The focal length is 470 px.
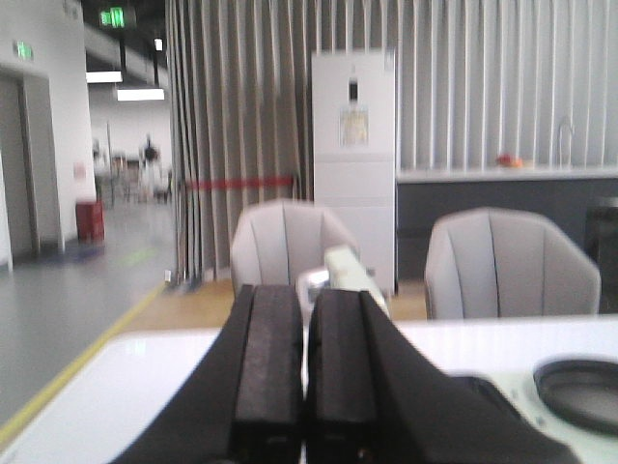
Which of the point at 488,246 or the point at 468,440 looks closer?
the point at 468,440

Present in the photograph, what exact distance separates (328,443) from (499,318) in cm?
149.4

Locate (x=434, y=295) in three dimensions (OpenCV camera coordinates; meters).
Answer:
(0.349, 0.238, 1.332)

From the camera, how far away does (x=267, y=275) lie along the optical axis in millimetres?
1779

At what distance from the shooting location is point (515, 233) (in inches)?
56.84

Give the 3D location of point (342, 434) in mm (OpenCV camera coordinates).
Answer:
(5, 36, 77)

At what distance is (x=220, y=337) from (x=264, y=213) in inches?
68.44

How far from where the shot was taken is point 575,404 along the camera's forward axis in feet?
1.818

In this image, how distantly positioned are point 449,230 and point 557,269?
1.027 ft

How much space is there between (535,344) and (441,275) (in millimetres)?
509

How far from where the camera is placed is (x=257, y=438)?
74 millimetres

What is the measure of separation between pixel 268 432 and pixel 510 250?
4.913 ft

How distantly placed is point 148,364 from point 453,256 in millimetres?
937

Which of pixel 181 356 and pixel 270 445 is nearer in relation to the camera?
pixel 270 445

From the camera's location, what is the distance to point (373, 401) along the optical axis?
0.266 ft

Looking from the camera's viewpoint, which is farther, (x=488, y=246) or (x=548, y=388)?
(x=488, y=246)

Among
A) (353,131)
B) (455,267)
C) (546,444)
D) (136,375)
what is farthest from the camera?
(353,131)

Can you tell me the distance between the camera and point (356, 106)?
10.793 ft

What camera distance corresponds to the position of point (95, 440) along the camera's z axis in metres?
0.612

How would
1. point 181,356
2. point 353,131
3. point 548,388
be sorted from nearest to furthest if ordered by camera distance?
point 548,388 → point 181,356 → point 353,131

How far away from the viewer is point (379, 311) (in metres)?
0.102

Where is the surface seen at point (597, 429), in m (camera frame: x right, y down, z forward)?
(0.297, 0.226, 0.492)

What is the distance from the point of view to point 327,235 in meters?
1.817
